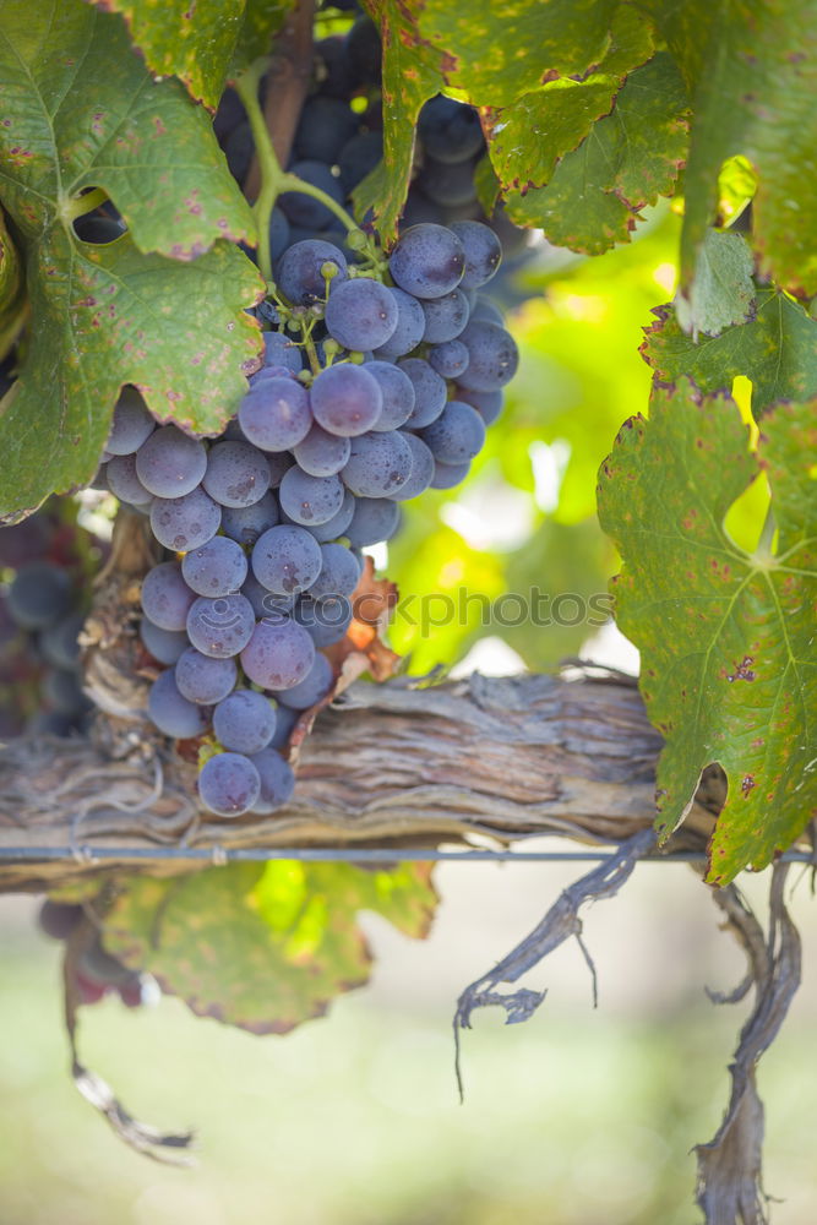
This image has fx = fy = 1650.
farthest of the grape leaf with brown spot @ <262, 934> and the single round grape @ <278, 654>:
the grape leaf with brown spot
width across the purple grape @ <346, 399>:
14 millimetres
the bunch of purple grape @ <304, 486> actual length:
116 millimetres
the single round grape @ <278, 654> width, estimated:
15 millimetres
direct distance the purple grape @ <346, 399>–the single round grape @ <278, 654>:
59 millimetres
